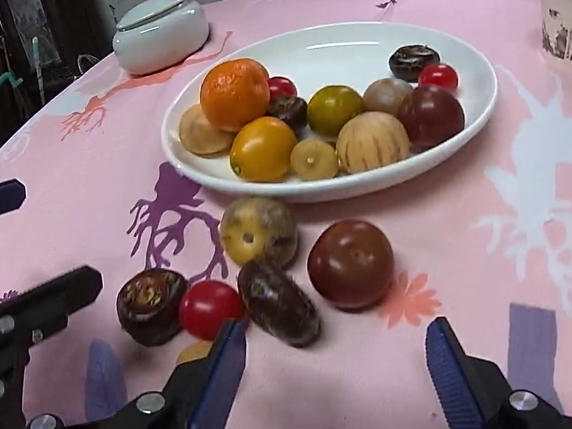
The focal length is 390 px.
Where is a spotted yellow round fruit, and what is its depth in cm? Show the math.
Position in the image: (257, 230)
Edges: (218, 229), (298, 233)
Size in the image = √((298 − 218)² + (233 − 229)²) = 80 px
Real size ≈ 4.2 cm
Depth = focal length × real size ÷ size in the image = 390 × 4.2 ÷ 80 = 20.5 cm
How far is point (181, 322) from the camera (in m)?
0.173
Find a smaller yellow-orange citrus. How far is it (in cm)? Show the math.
Position in the image: (262, 148)
Edges: (232, 143), (290, 155)
Size in the image = √((290 − 232)² + (155 − 143)²) = 59 px
Real size ≈ 3.6 cm
Depth = focal length × real size ÷ size in the image = 390 × 3.6 ÷ 59 = 23.8 cm
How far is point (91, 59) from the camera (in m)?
1.076
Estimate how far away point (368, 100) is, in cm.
24.5
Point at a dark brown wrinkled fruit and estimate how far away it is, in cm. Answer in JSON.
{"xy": [412, 59], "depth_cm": 29.4}
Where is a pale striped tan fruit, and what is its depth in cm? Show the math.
Position in the image: (372, 143)
Edges: (336, 151), (405, 130)
Size in the image = √((405 − 336)² + (151 − 130)²) = 72 px
Real size ≈ 4.1 cm
Depth = focal length × real size ÷ size in the image = 390 × 4.1 ÷ 72 = 22.2 cm
